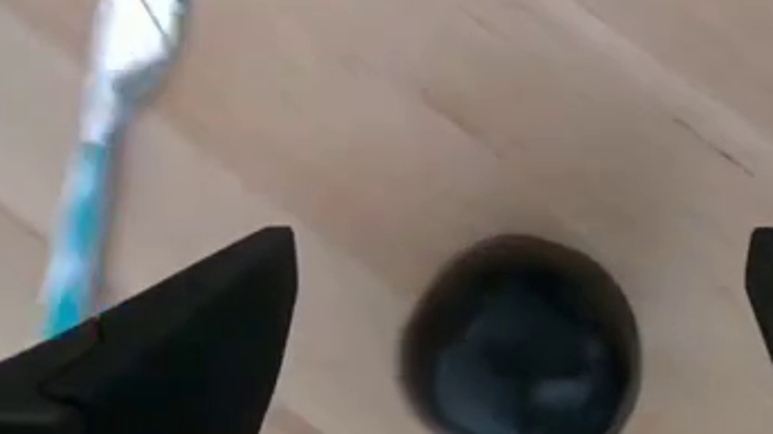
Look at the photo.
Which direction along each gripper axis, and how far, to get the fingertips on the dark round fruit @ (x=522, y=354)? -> 0.3 centimetres right, 4.1 centimetres down, 3.4 centimetres forward
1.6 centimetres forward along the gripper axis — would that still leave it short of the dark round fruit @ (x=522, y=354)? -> yes
